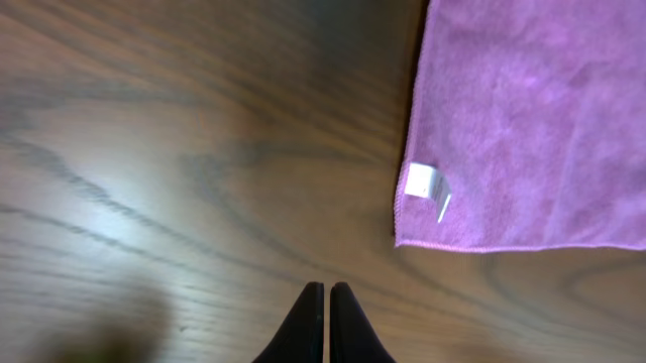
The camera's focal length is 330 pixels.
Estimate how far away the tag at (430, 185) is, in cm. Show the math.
Physical size ≈ 1.9 cm
Endpoints: (421, 197), (441, 174)
Apparent size = √((441 - 421)² + (197 - 174)²) = 30 px
Depth = focal length × physical size / apparent size = 330 × 1.9 / 30 = 20.9 cm
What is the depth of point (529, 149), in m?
0.232
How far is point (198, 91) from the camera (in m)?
0.160
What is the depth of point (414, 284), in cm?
22.7
